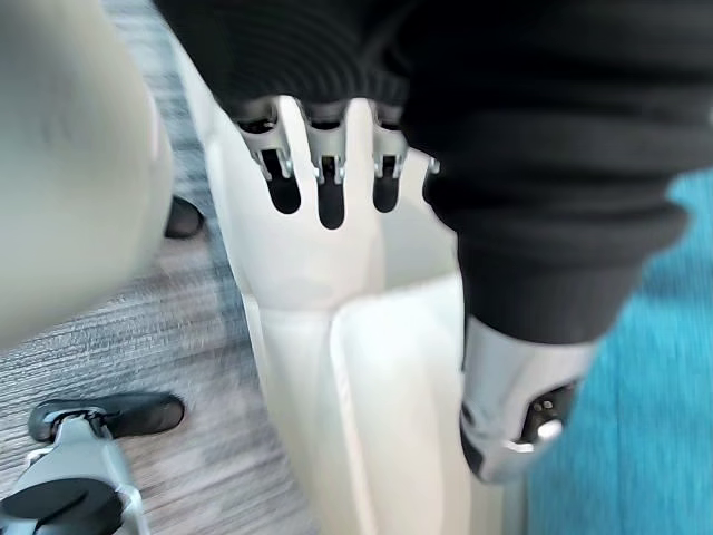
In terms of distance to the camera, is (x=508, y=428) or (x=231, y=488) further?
(x=231, y=488)

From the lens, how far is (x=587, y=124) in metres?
0.048

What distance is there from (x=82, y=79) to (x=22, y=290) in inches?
3.89

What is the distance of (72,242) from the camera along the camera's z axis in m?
0.166

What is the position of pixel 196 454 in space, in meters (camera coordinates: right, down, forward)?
(-0.289, 0.300, 0.569)

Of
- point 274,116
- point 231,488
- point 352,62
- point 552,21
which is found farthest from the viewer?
point 231,488

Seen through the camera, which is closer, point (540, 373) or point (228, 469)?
point (540, 373)

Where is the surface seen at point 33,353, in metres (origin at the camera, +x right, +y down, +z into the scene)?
(-0.476, 0.110, 0.476)

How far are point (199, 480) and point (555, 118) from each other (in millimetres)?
710

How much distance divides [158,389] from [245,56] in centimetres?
61.6

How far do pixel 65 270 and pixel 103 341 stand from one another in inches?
17.32

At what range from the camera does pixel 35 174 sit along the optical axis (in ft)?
0.453

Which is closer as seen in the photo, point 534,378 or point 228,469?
point 534,378

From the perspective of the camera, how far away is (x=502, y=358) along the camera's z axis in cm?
6.9

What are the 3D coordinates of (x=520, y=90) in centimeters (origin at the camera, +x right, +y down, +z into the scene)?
(2.2, -2.7, 4.9)

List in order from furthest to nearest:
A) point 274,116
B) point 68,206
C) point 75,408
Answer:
point 75,408 → point 68,206 → point 274,116

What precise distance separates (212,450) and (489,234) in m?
0.669

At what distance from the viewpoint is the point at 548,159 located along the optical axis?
2.04 inches

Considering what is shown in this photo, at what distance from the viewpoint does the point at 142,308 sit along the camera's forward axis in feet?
1.756

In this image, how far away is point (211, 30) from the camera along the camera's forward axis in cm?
6.2

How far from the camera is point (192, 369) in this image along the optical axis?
56.6 cm

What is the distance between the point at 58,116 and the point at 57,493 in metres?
0.304

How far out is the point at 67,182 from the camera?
0.499 ft
